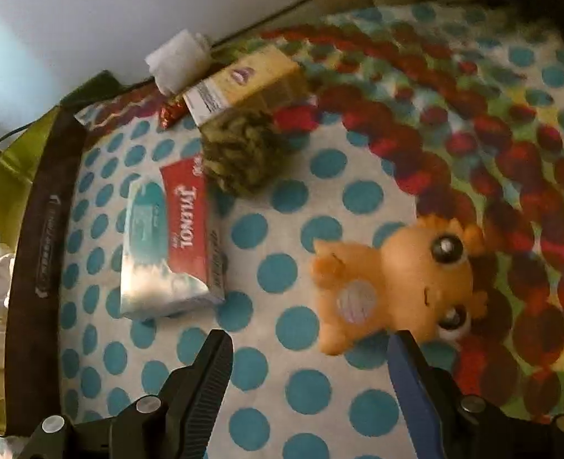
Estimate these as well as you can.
Operator: Does the tin located at (x=33, y=262) or point (x=99, y=393) sit farther from the camera?
Robot: the tin located at (x=33, y=262)
Operator: Point (x=416, y=87) is further than point (x=515, y=317) by how much?
Robot: about 8.0 cm
Operator: quick q: the Tylenol box located at (x=177, y=245) farther from cam than the orange toy located at (x=399, y=279)?
Robot: yes
Operator: Distance, point (x=99, y=393) to the tin located at (x=33, y=262)?
Robot: about 12.1 cm
Operator: How far is the orange toy located at (x=399, y=279) to the Tylenol box located at (x=177, y=245)?
Robot: about 13.0 cm
Operator: Report the depth value at point (x=116, y=158).
Robot: about 29.8 cm
Operator: Work out how far point (x=173, y=137) is from point (x=416, y=87).
Robot: about 20.0 cm
Operator: What distance separates point (x=537, y=12) from the camera?
Robot: about 21.7 cm
